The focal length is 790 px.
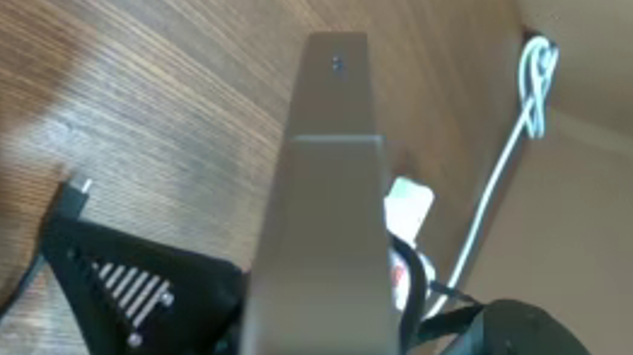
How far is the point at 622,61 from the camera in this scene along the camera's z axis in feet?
2.597

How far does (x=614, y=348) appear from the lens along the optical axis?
0.958 m

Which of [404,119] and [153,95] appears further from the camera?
[404,119]

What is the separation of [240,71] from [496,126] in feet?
1.709

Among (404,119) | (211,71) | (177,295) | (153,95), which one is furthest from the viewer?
(404,119)

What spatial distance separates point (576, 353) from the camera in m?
0.279

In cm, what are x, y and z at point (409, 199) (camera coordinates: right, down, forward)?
(8.0, 2.0, 67.1)

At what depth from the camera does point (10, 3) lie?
283mm

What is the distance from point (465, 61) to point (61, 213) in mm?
465

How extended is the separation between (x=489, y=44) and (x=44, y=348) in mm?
525

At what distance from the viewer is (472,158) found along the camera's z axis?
33.07 inches

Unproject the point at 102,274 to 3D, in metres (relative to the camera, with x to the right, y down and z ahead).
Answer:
(-0.087, 0.040, 0.319)

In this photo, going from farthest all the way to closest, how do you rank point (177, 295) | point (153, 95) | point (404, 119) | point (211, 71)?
1. point (404, 119)
2. point (211, 71)
3. point (153, 95)
4. point (177, 295)

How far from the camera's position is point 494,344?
0.839 feet

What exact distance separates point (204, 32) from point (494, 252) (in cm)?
74.8

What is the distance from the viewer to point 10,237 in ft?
1.052

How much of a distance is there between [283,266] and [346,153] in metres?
0.022

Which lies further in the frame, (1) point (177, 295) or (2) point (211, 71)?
(2) point (211, 71)

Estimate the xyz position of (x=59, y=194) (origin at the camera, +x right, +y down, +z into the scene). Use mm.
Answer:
(-109, 8, 335)

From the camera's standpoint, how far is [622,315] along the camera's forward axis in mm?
964

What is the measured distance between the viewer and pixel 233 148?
1.440 ft

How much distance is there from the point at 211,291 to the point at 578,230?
81.0cm
